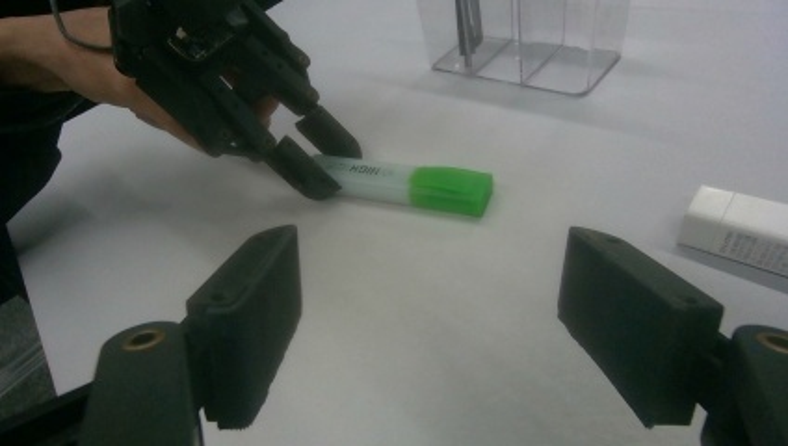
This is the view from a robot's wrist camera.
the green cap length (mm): 42
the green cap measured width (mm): 23
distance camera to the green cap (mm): 206
